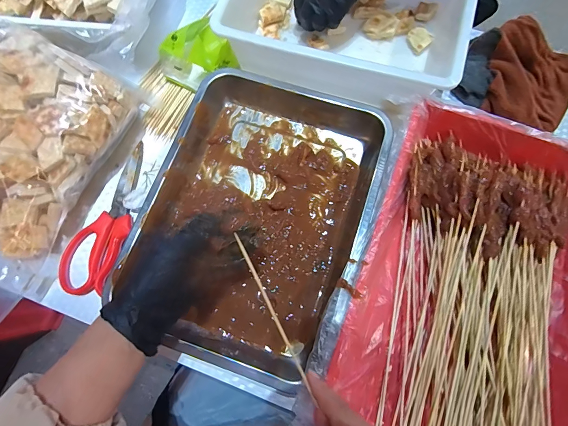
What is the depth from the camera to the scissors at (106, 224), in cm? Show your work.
Edges: (142, 141), (70, 294)
Actual size parallel to the image plane ≈ 22.4 cm
Size in pixels = √((142 − 70)² + (294 − 141)²) = 169 px
Focal length ≈ 320 px
Distance = focal length × actual size ÷ size in pixels = 320 × 22.4 ÷ 169 = 42.4 cm
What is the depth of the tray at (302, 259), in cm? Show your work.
Edges: (323, 95), (198, 359)
Actual size parallel to the image plane ≈ 36.4 cm
Size in pixels = √((323 − 198)² + (359 − 95)²) = 292 px
Distance = focal length × actual size ÷ size in pixels = 320 × 36.4 ÷ 292 = 39.9 cm
